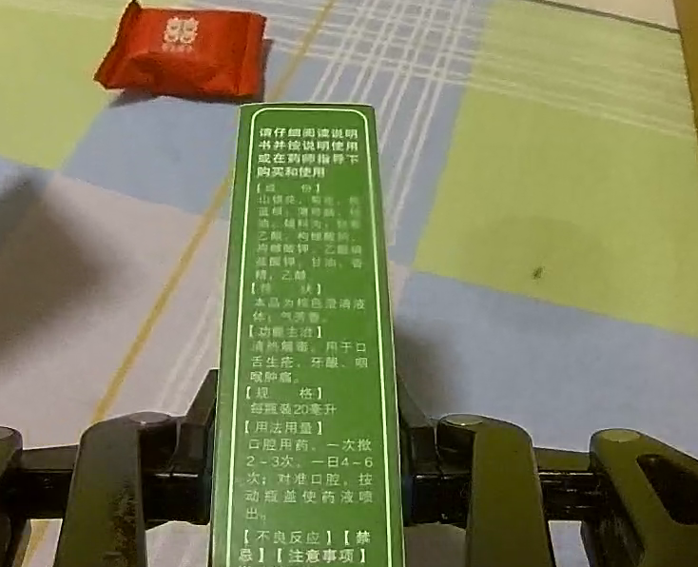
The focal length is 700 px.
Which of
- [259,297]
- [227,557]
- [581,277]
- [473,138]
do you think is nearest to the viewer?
[227,557]

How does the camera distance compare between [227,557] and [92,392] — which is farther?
[92,392]

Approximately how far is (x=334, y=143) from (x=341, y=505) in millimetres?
68

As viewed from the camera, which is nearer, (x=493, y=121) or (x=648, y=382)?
(x=648, y=382)

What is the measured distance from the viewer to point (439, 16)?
0.32 m

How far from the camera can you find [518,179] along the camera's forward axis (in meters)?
0.26

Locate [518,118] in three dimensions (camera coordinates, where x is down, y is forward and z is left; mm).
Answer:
(-67, 281, -70)

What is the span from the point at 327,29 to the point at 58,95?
0.13 m

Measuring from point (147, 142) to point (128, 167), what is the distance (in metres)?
0.01

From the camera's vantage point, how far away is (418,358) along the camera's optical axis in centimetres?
22.4

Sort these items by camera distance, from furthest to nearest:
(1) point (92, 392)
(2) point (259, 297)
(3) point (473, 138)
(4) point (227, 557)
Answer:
(3) point (473, 138)
(1) point (92, 392)
(2) point (259, 297)
(4) point (227, 557)

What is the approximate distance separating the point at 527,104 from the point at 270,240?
0.655 ft

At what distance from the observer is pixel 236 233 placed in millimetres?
121

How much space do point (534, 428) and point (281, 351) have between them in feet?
0.42

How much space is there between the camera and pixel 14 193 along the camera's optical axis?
0.26 meters

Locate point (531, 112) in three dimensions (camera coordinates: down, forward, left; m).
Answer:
(-0.070, 0.283, -0.076)

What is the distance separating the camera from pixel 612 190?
0.853ft

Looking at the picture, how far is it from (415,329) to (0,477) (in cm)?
16.6

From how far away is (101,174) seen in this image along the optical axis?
0.875 ft

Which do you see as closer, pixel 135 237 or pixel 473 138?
pixel 135 237

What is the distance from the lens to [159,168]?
0.27 m

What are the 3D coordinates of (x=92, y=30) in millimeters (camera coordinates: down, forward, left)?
(-123, 317, 125)

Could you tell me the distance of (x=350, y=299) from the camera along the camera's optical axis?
0.375ft
